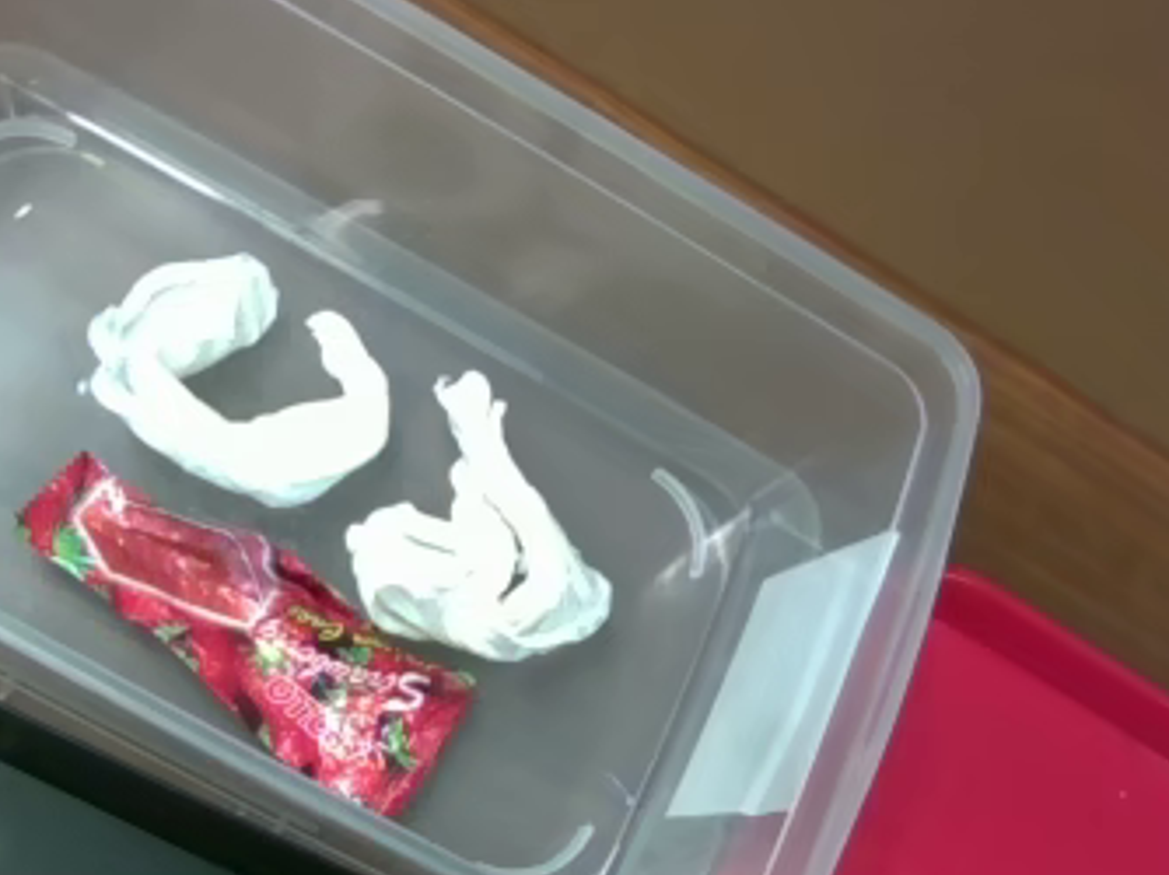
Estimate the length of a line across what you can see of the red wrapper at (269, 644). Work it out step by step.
Actual span: about 13.6 cm
Endpoints: (44, 487), (437, 762)
Span in pixels = sqrt((437 - 44)^2 + (762 - 487)^2) = 480 px
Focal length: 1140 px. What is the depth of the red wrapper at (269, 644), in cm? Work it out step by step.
Distance from the camera = focal length * actual span / span in pixels = 1140 * 13.6 / 480 = 32.3 cm
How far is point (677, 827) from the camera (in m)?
0.319
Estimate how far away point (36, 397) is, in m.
0.340
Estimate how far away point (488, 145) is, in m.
0.310
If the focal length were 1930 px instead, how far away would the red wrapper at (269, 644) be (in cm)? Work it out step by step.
Distance from the camera = focal length * actual span / span in pixels = 1930 * 13.6 / 480 = 54.7 cm
